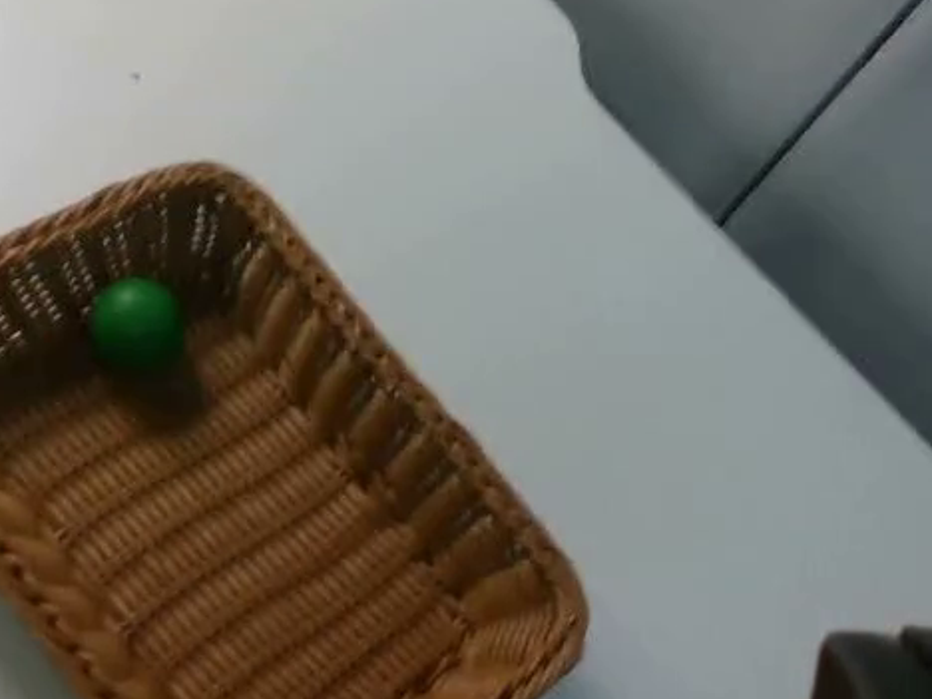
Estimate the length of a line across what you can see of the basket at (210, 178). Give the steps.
Actual size ≈ 18.9 cm
Edge pixels: (39, 636), (399, 359)
Size in pixels = √((399 − 39)² + (636 − 359)²) = 454 px
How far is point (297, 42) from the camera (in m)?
0.691
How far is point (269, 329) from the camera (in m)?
0.588
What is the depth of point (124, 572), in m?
0.536
